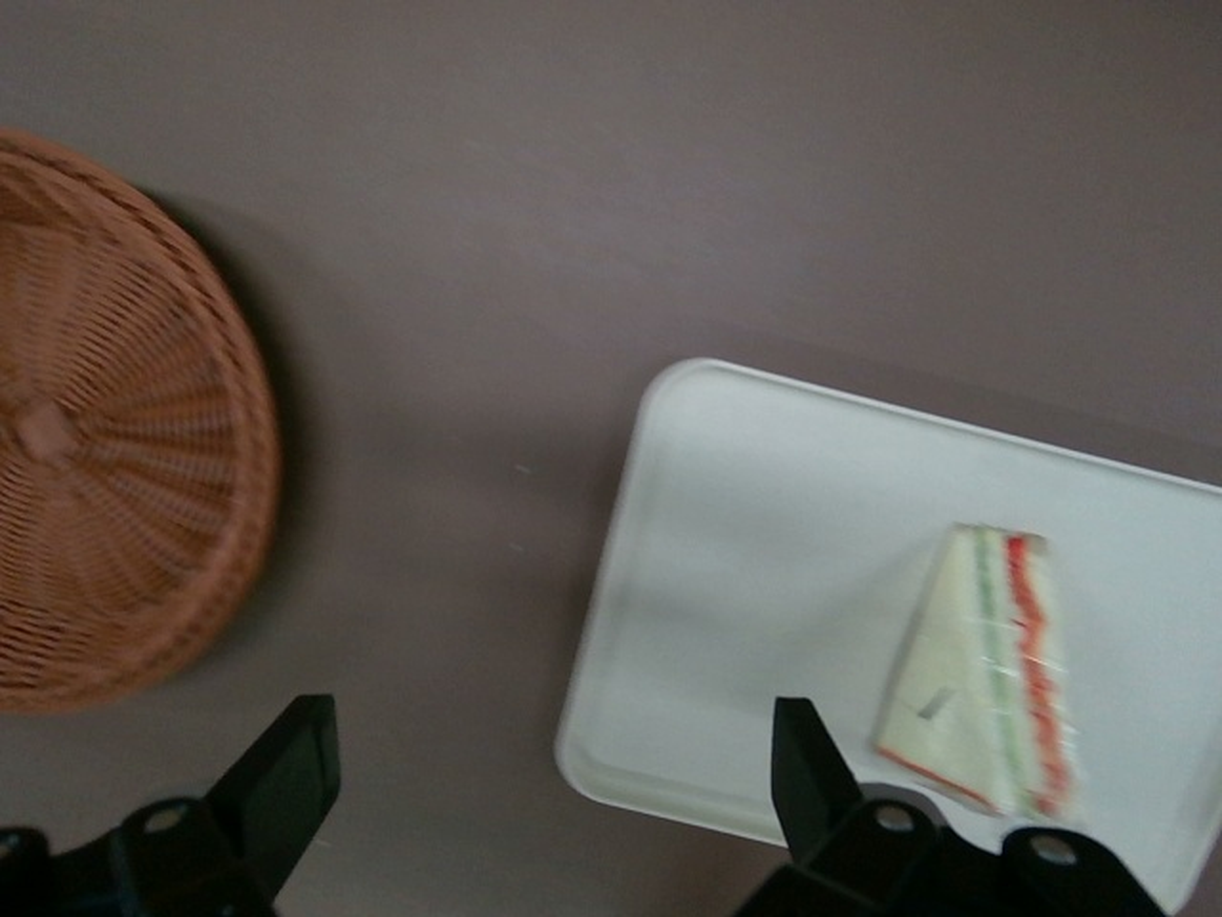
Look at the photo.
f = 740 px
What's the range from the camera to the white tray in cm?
41.1
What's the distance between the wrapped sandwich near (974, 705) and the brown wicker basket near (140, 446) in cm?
46.8
